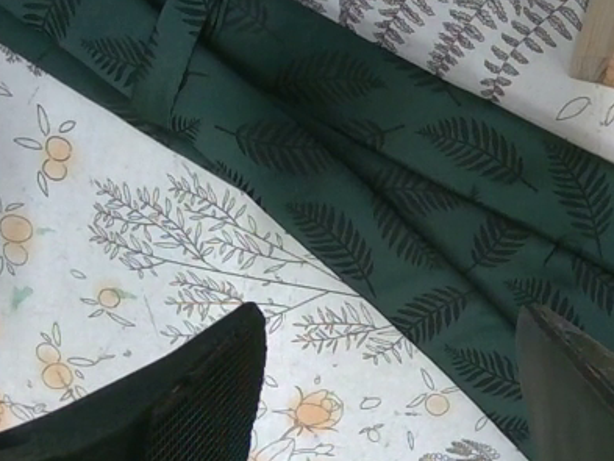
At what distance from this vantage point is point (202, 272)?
26.0 cm

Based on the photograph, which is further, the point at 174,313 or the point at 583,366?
the point at 174,313

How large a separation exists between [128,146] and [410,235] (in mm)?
106

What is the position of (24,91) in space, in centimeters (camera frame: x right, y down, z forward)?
(-10.0, -5.0, 25.6)

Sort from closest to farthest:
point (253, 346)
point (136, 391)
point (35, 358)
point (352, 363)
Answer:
point (136, 391)
point (253, 346)
point (352, 363)
point (35, 358)

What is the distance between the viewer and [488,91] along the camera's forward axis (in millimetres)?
224

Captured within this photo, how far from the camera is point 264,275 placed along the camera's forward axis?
0.839ft

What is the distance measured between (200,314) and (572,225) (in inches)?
5.58

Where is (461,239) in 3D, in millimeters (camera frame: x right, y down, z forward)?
(55, 3, 233)

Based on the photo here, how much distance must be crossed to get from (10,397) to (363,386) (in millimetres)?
144

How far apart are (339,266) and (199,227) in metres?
0.055

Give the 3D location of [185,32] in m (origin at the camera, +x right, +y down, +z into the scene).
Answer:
(-0.038, -0.063, 0.223)

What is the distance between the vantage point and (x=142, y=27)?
228 millimetres

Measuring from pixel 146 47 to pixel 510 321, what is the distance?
0.156 meters

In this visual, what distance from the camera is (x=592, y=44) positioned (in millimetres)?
190

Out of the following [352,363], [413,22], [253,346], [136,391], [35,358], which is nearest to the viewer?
[136,391]

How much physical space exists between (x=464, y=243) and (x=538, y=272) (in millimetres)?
28

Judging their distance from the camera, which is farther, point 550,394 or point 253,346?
point 253,346

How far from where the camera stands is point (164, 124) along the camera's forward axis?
9.36 inches

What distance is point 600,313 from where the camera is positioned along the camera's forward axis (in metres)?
0.228

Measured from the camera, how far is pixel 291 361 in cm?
26.3

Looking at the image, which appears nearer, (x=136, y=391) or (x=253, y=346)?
(x=136, y=391)

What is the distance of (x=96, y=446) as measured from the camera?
75mm
